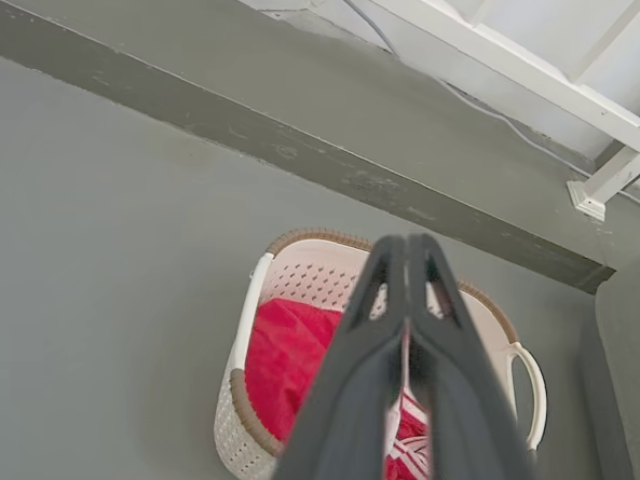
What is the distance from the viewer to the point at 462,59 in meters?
0.98

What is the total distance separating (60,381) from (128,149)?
0.29 m

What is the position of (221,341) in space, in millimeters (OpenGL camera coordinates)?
(-99, -104, -563)

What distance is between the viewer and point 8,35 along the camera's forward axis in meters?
0.65

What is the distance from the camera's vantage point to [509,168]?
89.4cm

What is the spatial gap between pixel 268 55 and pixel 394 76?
0.820 ft

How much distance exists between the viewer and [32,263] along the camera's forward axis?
1.762 ft

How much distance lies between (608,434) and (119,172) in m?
0.66

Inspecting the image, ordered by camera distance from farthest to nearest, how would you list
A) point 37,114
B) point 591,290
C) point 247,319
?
1. point 591,290
2. point 37,114
3. point 247,319

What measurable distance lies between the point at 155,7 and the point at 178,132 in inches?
7.17

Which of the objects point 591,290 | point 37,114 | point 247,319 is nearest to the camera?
point 247,319

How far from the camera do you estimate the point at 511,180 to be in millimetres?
868

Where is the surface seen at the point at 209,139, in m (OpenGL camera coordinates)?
(-0.144, 0.135, -0.722)

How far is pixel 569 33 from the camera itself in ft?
3.10

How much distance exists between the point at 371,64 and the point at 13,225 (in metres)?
0.60

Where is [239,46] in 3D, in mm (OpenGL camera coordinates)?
(-113, 275, -760)

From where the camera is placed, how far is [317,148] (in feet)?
2.35

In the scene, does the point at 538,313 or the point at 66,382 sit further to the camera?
the point at 538,313

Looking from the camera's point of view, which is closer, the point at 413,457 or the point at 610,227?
the point at 413,457

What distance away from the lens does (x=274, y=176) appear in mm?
735

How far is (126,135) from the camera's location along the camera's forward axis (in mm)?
676

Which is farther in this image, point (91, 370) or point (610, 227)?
point (610, 227)

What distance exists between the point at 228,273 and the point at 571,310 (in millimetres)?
567
